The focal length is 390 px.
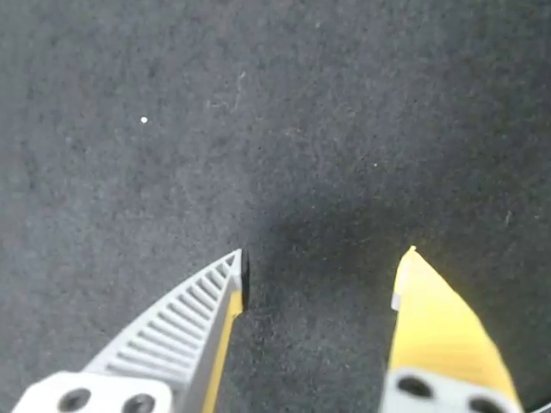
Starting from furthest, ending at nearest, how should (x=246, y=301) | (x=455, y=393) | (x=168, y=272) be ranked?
(x=168, y=272) → (x=246, y=301) → (x=455, y=393)

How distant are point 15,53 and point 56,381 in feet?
0.374

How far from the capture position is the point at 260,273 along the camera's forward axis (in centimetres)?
13.9

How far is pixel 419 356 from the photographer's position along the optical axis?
0.078 m

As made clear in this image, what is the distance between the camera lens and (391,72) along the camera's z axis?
12.5 centimetres

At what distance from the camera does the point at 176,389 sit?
0.075 meters

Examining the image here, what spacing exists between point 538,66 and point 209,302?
0.122 metres

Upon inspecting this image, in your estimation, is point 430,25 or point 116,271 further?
point 116,271

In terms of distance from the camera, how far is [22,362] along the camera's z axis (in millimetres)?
153

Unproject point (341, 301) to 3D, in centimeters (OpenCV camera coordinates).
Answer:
(2.7, 3.5, 13.8)

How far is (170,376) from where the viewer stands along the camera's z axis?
3.08 inches

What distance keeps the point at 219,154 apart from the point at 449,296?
81 millimetres

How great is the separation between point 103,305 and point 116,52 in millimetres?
91

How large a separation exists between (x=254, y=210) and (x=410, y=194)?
5.2cm

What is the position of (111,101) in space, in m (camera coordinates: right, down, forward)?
(-0.053, -0.034, 0.134)

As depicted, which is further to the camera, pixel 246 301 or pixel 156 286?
pixel 156 286

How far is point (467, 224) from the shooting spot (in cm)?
13.1

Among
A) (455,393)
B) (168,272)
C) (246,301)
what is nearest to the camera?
(455,393)

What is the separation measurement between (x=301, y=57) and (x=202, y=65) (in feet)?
0.106

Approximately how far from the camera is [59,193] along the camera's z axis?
0.141 m

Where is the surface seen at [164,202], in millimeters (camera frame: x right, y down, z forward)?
(-36, 0, 138)

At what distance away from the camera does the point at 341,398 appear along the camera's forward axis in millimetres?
144
